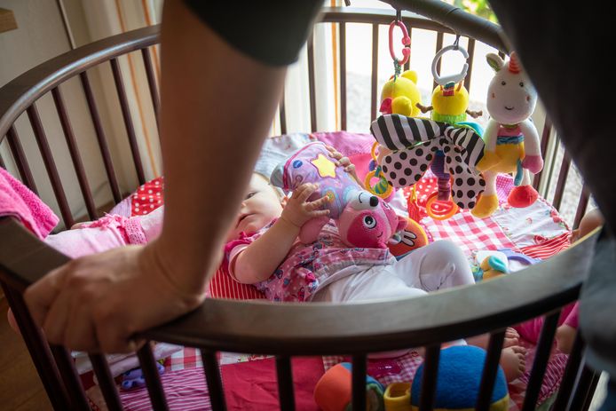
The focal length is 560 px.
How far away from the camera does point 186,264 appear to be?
460 mm

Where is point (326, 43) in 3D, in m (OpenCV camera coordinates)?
(0.05, -0.48, 1.65)

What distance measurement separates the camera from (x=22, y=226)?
2.09ft

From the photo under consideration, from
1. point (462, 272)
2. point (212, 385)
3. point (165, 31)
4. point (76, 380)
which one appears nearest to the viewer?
point (165, 31)

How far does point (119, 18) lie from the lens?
1.74 meters

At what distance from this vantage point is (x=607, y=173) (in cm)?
39

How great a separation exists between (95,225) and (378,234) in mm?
598

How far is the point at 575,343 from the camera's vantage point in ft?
1.95

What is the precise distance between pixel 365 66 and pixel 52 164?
151cm

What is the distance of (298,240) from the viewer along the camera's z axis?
1191 mm

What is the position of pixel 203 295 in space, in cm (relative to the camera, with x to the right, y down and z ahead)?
(-10, 8, 51)

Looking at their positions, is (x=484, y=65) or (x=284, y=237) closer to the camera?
(x=284, y=237)

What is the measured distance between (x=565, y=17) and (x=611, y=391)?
0.27 meters

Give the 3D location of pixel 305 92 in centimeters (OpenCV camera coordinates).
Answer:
(-1, -35, 175)

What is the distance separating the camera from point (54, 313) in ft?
1.62

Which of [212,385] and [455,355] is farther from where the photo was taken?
[455,355]

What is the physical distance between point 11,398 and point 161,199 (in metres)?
0.60

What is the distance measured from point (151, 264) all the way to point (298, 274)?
62cm

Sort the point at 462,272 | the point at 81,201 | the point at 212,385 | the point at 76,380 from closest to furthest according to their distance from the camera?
the point at 212,385, the point at 76,380, the point at 462,272, the point at 81,201

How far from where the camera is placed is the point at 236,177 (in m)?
0.43

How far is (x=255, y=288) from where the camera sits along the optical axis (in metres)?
1.20

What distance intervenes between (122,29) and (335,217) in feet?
3.40

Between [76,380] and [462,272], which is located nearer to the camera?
[76,380]
